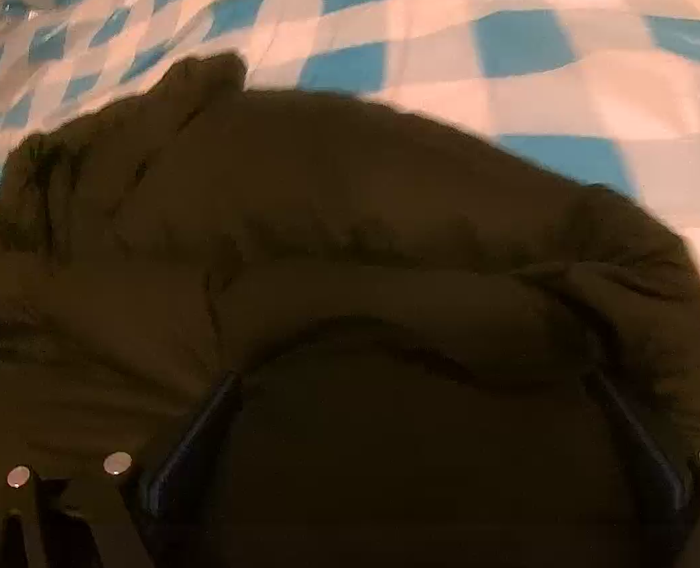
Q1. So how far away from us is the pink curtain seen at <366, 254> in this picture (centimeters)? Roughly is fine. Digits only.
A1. Not visible

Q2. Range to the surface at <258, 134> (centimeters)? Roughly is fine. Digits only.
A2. 17

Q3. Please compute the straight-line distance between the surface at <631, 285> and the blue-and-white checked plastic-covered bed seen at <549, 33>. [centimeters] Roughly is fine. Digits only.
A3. 19

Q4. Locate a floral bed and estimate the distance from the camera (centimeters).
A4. No floral bed visible

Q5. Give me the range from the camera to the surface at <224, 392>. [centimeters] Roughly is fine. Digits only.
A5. 10

